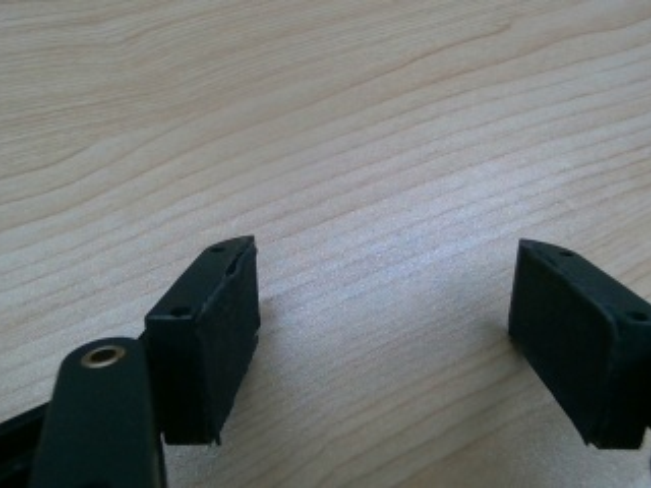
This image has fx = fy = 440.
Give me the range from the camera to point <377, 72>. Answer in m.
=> 0.154
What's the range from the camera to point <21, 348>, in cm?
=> 10.5
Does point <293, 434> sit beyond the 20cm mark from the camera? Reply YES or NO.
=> NO
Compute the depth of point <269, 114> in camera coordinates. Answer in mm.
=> 144
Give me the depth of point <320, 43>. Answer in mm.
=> 162
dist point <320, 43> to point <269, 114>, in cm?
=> 4.1
